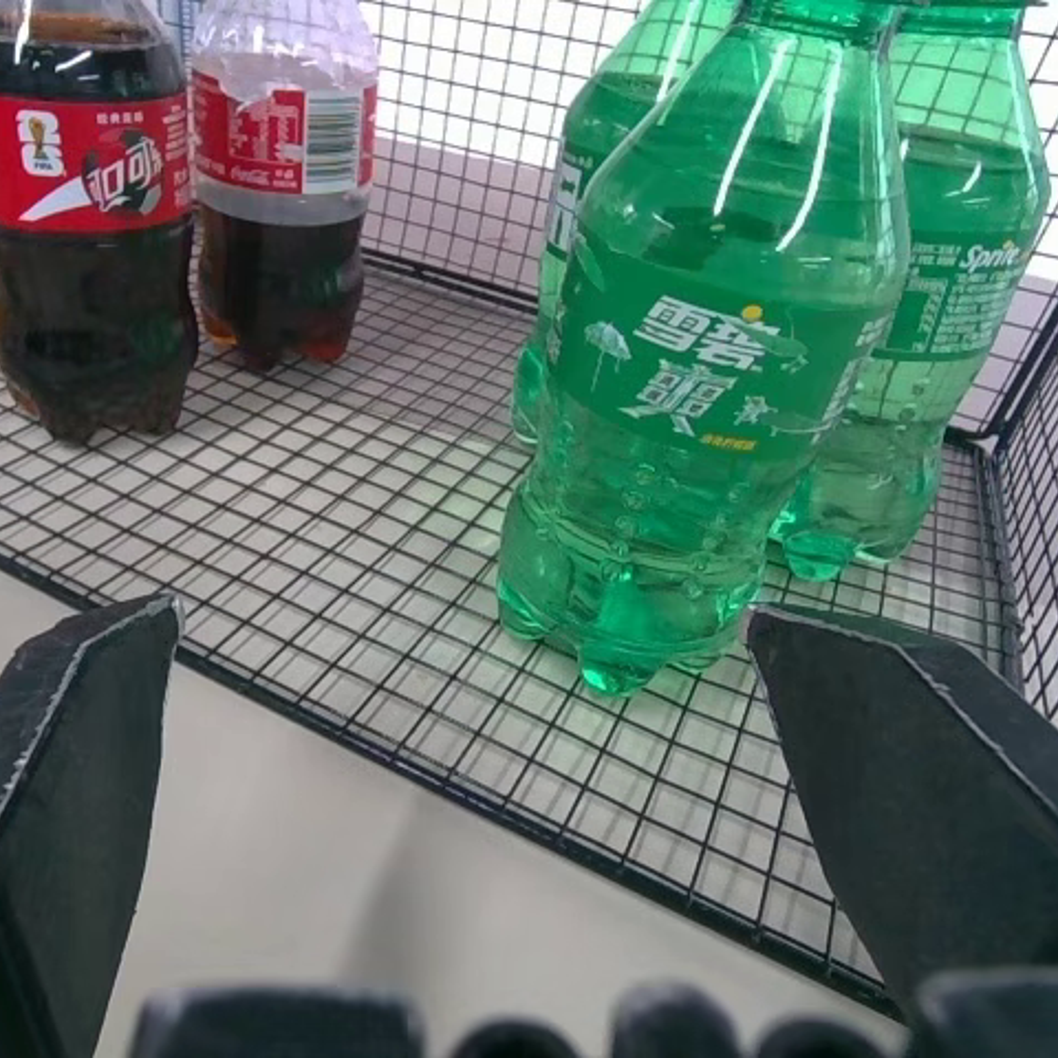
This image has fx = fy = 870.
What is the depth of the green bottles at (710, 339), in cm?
17.0
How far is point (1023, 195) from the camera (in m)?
0.217
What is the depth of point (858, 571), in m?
0.281
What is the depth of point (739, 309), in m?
0.159
